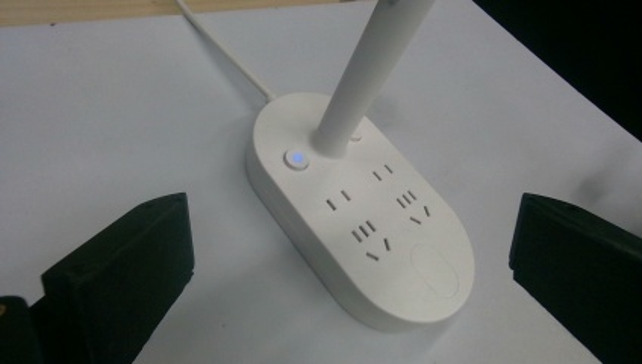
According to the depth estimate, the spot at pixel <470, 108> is 36.4 cm from the camera.
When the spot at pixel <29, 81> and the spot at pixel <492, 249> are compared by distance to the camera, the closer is the spot at pixel <29, 81>.
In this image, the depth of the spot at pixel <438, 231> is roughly 21.4 cm.
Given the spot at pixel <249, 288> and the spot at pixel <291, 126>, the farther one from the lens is the spot at pixel <291, 126>.
